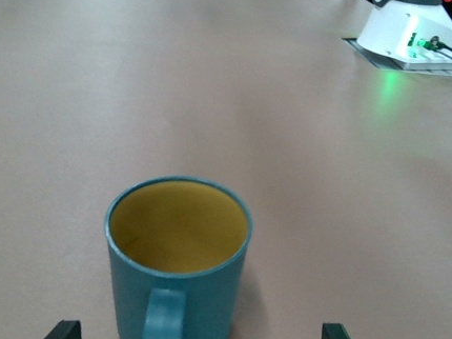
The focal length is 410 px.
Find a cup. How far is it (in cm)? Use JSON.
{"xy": [178, 278], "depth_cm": 19.6}
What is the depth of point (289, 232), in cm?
37.4
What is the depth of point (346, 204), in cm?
41.9
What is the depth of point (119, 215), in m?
0.239
